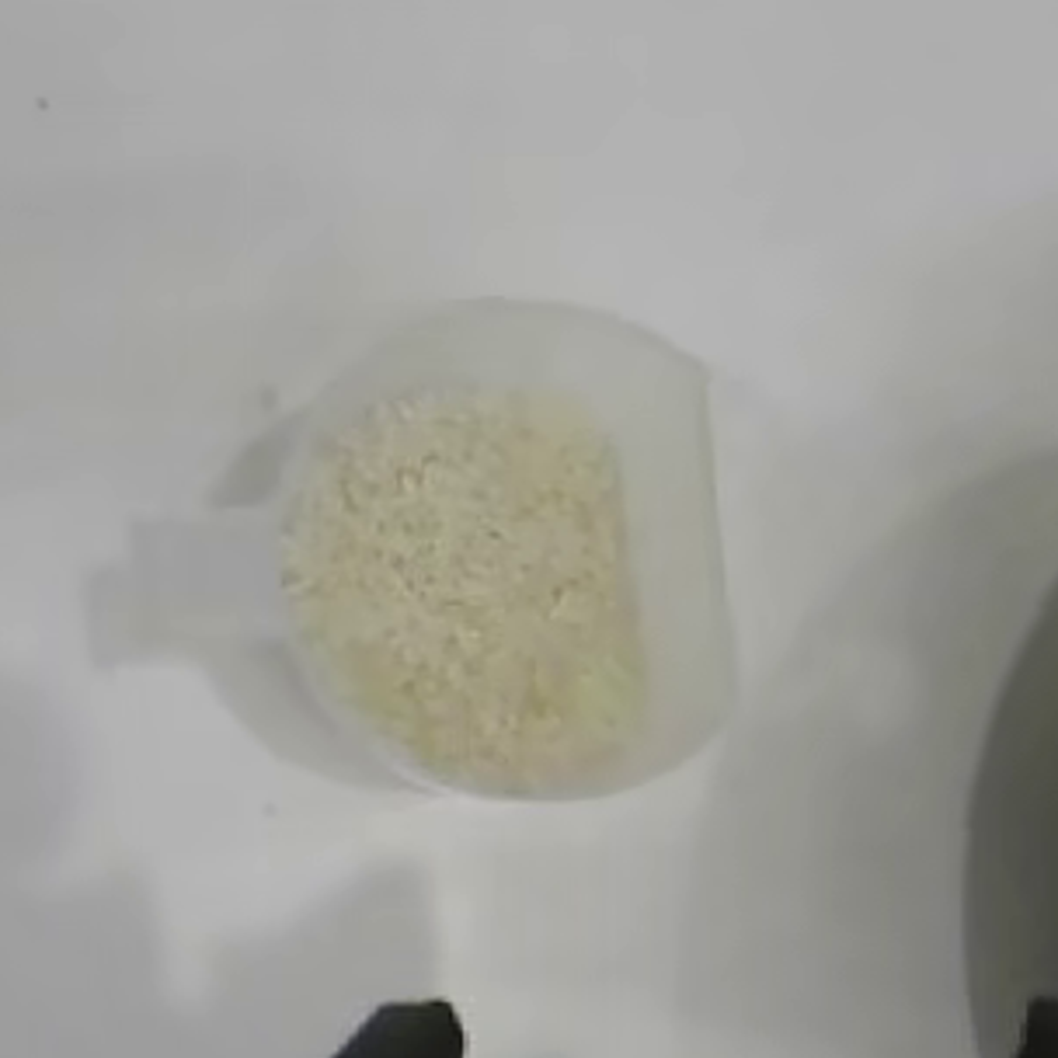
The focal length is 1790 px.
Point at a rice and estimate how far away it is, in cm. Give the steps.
Position in the image: (461, 582)
Endpoints: (292, 617), (627, 574)
Span in pixels = √((627 − 292)² + (617 − 574)²) = 338 px
Real span ≈ 5.0 cm
Depth = focal length × real span ÷ span in pixels = 1790 × 5.0 ÷ 338 = 26.5 cm
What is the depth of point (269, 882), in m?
0.295
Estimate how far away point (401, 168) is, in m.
0.315
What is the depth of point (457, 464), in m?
0.260
